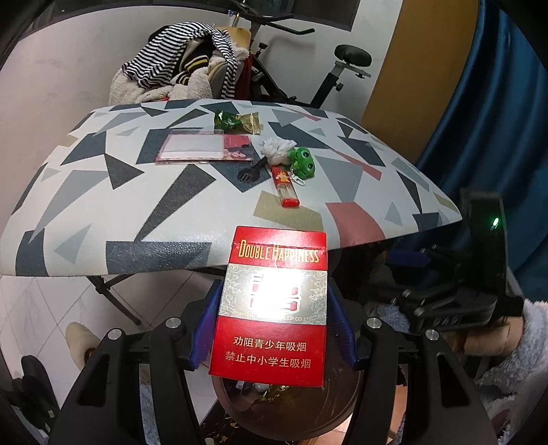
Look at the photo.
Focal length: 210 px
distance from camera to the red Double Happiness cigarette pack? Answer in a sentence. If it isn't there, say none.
The camera depth at the red Double Happiness cigarette pack is 4.0 in.
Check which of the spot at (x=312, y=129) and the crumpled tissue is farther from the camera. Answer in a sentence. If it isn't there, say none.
Of the spot at (x=312, y=129) and the crumpled tissue, the one with the larger depth is the spot at (x=312, y=129).
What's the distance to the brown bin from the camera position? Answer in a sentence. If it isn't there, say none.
The distance between the lens and the brown bin is 14.4 in.
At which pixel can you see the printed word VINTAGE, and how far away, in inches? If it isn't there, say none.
none
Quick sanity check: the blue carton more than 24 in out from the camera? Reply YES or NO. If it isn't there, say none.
none
